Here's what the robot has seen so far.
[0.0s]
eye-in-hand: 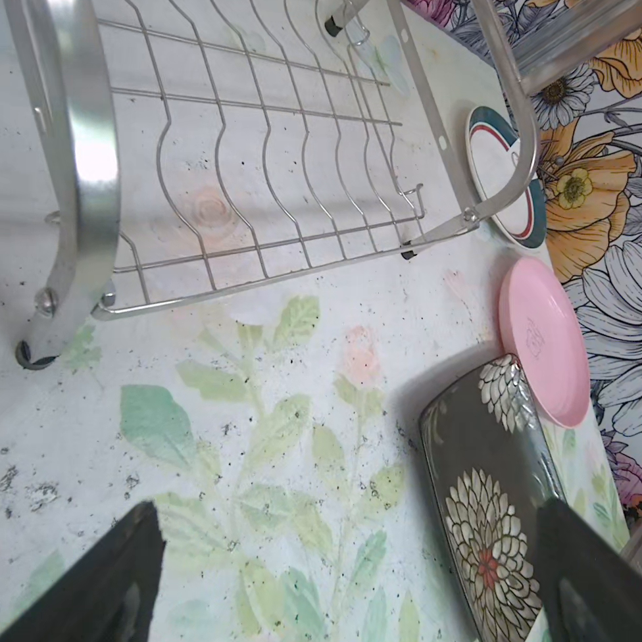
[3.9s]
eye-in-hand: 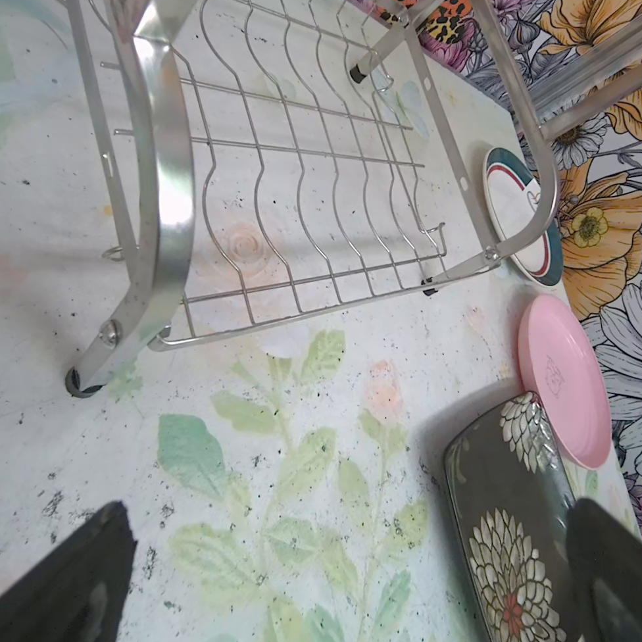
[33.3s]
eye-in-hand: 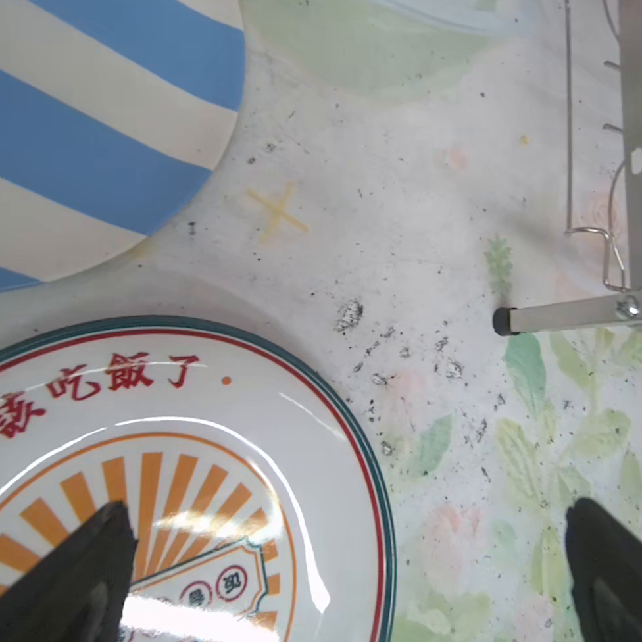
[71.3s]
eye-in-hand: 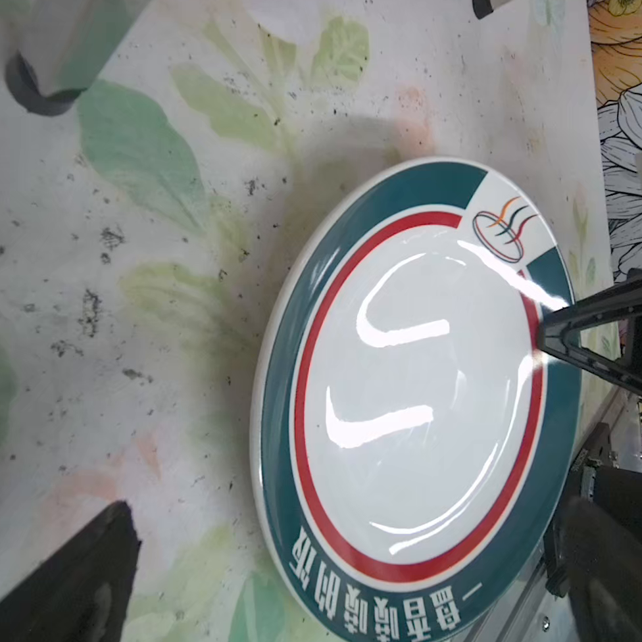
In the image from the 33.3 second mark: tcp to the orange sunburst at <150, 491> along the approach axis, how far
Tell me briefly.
It's 58 mm.
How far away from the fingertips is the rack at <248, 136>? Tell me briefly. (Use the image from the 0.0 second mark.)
It's 295 mm.
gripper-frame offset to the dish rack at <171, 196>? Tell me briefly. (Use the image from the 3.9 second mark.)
The fingertips need to go 51 mm left, 51 mm up and 58 mm forward.
